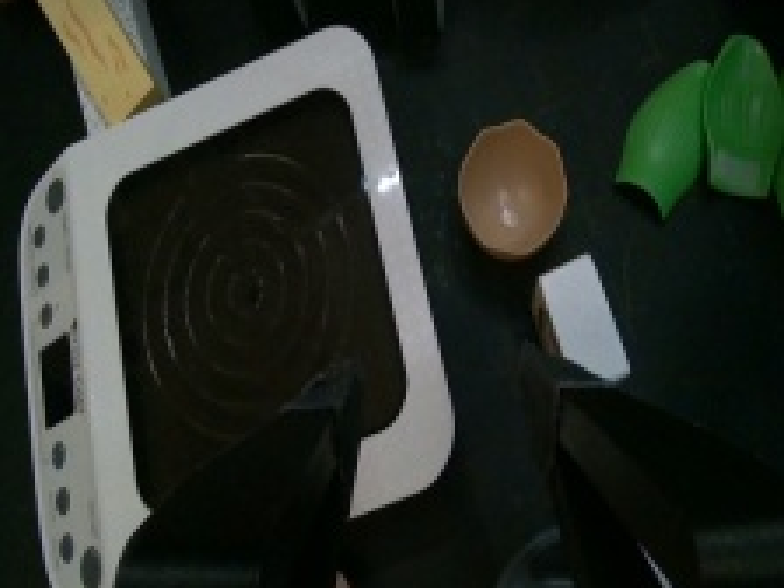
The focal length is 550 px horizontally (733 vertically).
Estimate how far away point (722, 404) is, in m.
0.223
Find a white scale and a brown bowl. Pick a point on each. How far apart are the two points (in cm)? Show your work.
White scale: at (225, 274), depth ≈ 23.1 cm
Brown bowl: at (516, 190), depth ≈ 23.4 cm
Difference across the image ≈ 12.5 cm
Depth difference = 23.4 − 23.1 = 0.3 cm
Straight-line distance = √(difference across the image² + depth difference²) = √(12.5² + 0.3²) = 12.5 cm
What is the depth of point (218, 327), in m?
0.227
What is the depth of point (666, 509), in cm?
7.7
